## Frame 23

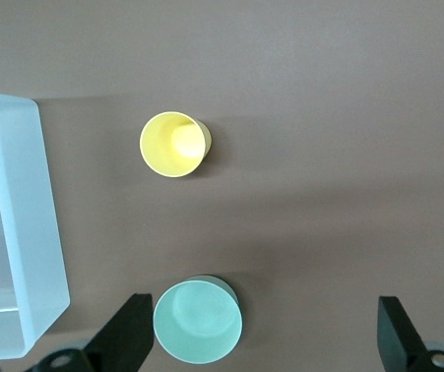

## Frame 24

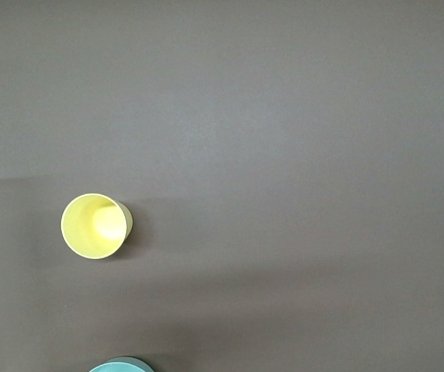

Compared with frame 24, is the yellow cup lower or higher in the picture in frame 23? Higher.
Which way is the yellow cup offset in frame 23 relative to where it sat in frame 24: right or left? Right.
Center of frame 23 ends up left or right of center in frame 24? Left.
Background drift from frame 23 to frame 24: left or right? Left.
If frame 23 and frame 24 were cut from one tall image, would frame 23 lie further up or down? Down.
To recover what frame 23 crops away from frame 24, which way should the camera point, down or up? Up.
